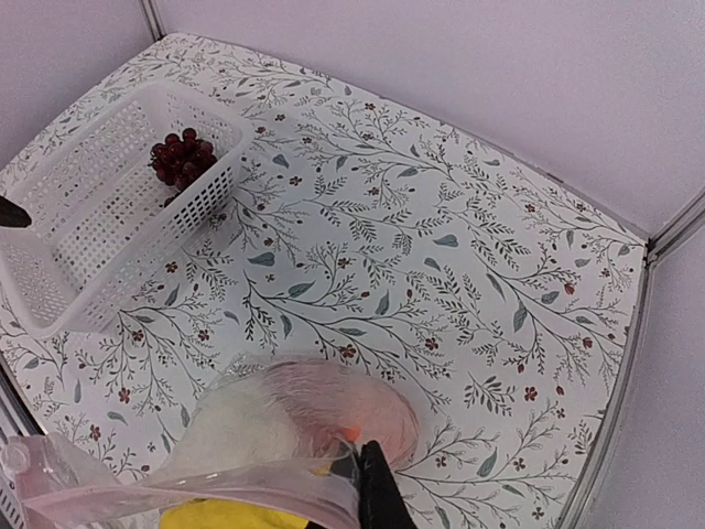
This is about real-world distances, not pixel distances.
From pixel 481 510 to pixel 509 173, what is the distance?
446 millimetres

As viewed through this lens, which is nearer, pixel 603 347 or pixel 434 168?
pixel 603 347

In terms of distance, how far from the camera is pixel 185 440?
1.078 ft

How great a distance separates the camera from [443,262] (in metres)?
0.442

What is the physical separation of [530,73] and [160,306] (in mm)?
566

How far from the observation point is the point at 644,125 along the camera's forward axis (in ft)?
1.221

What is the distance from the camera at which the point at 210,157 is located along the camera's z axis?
0.458 m

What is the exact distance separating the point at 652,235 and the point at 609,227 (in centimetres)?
10.7

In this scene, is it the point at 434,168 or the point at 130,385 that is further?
the point at 434,168

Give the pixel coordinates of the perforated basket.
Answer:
(203, 204)

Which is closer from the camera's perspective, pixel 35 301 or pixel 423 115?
pixel 35 301

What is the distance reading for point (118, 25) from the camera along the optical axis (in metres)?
0.662

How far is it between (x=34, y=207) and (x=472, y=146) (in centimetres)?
66.5

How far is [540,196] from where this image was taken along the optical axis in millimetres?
495

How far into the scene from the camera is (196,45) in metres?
0.702

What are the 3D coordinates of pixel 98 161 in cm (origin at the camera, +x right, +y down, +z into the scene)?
(-39.1, -15.4, 47.0)

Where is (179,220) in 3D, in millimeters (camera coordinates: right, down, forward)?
(-198, -46, 394)

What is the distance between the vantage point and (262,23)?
610 mm
